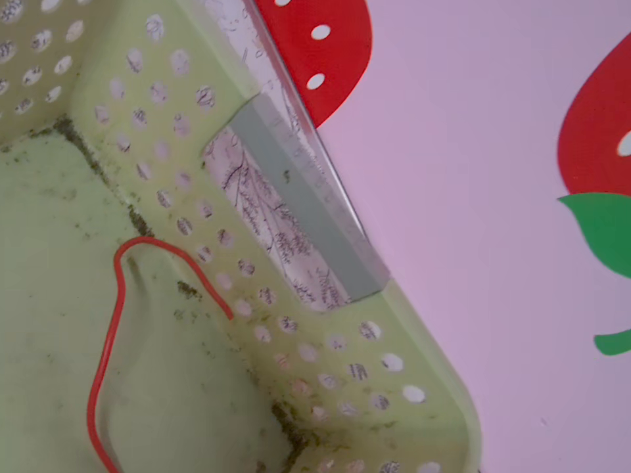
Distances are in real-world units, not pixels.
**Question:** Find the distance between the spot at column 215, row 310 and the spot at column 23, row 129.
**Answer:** 0.11 metres

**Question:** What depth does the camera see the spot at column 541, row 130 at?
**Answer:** 0.31 metres

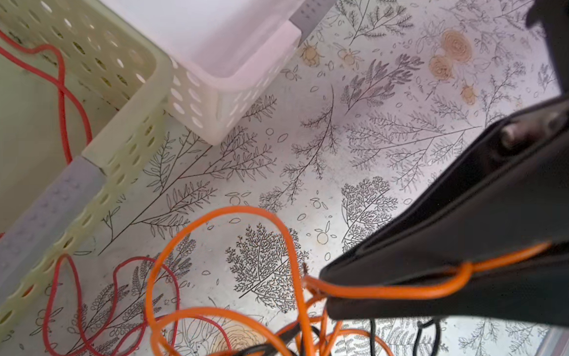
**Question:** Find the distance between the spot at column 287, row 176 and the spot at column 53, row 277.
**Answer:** 0.16 metres

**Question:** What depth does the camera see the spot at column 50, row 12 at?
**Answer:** 0.20 metres

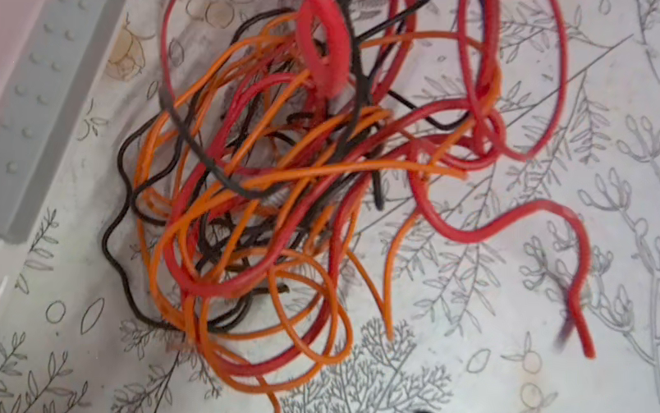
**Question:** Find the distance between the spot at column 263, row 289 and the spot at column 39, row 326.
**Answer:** 0.07 metres

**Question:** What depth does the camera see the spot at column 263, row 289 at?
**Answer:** 0.18 metres

